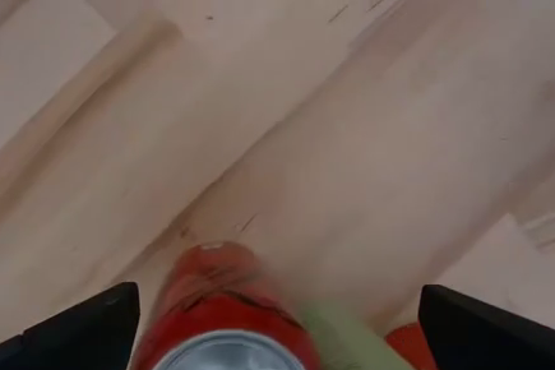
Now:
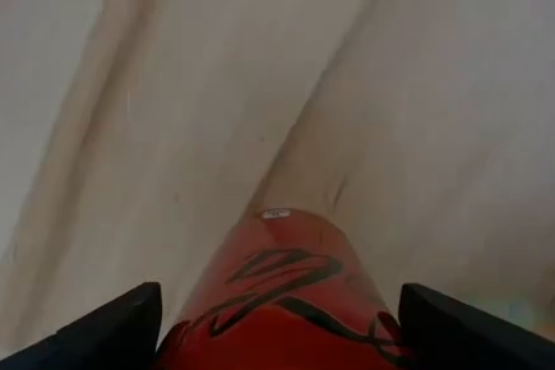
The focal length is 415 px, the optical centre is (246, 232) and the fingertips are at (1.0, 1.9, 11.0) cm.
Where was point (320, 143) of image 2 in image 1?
[242, 189]
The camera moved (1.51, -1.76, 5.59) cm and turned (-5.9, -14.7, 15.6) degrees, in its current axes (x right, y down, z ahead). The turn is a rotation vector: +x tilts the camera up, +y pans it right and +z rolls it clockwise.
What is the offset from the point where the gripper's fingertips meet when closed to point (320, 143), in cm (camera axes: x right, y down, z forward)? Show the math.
Match in image 1: (242, 189)
Lens distortion: small, but there's too little parallax to triangulate reliably
Depth ≈ 17.5 cm
Right of the camera = (x - centre x) × depth / focal length = (320 - 246) × 17.5 / 415 = 3.1 cm
Down from the camera = (y - centre y) × depth / focal length = (143 - 232) × 17.5 / 415 = -3.8 cm
From the fingertips = (right, down, depth) - fingertips = (3.1, -3.8, 17.5) - (1.0, 1.9, 11.0) = (2.1, -5.7, 6.5) cm
Between the fingers? no
